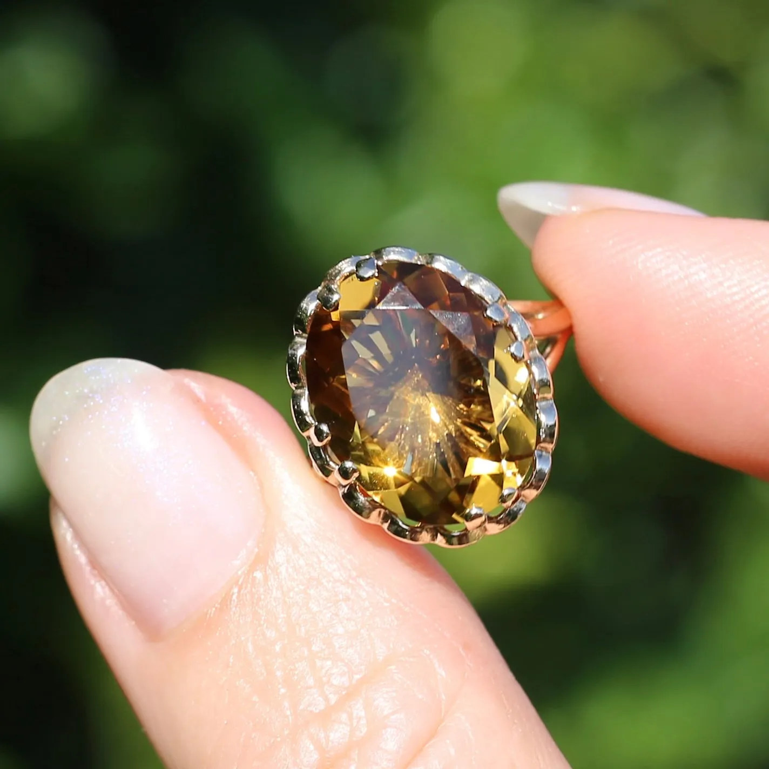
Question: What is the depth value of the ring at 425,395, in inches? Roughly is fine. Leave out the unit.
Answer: 3

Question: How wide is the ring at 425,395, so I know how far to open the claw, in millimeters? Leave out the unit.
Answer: 17

